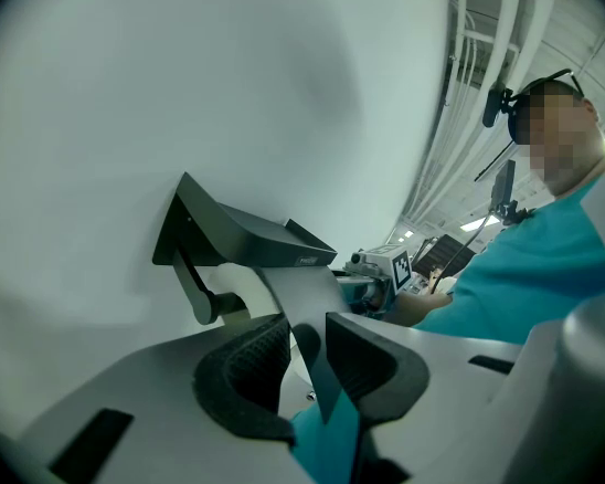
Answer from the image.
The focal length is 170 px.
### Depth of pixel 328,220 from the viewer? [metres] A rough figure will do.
0.45

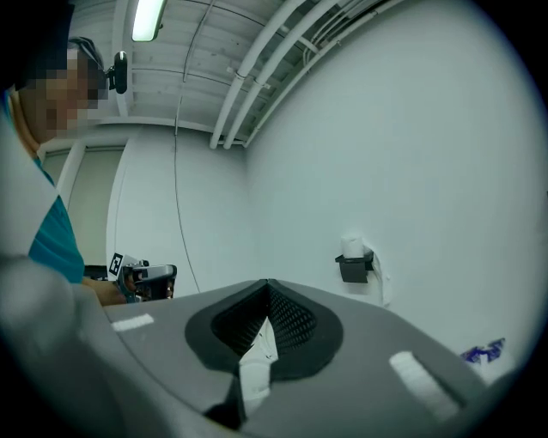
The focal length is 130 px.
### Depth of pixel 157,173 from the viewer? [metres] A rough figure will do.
0.94

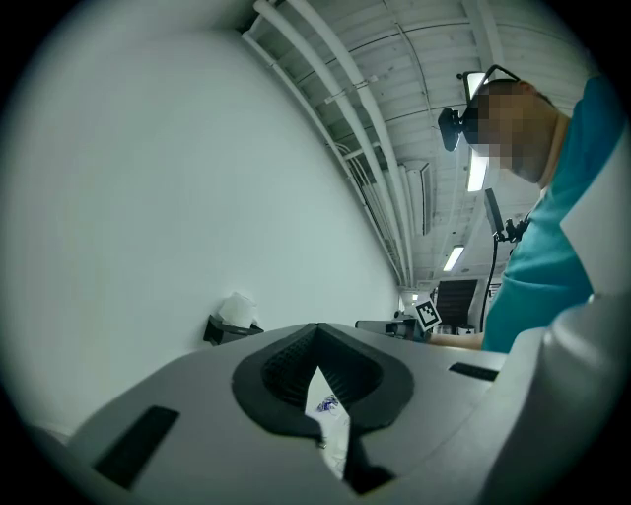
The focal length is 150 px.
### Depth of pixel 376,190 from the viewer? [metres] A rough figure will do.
1.42

